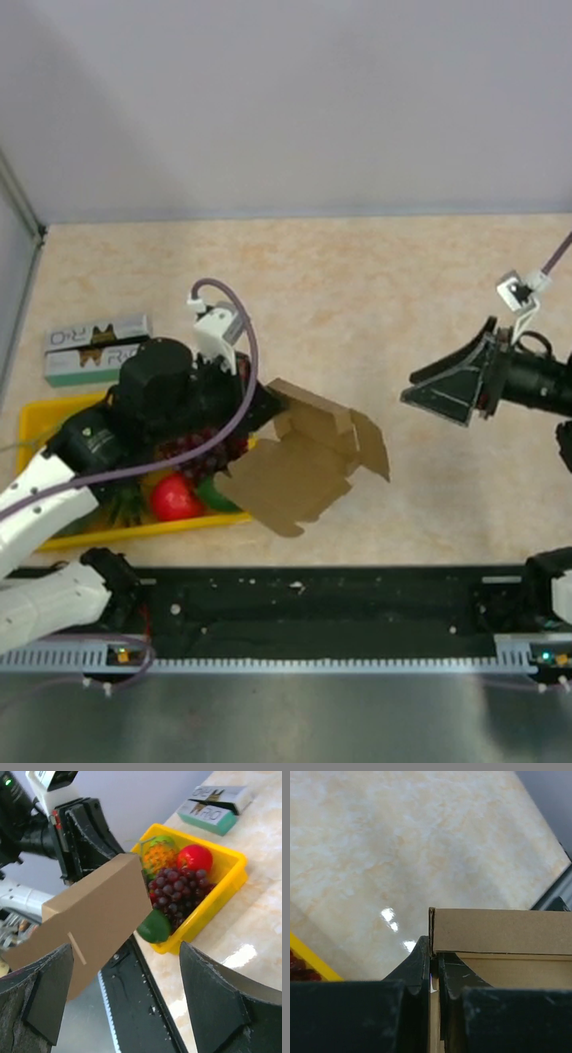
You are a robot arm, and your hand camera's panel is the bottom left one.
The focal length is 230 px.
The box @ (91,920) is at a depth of 0.228 meters.
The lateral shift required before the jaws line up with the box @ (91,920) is 0.036 meters to the left.
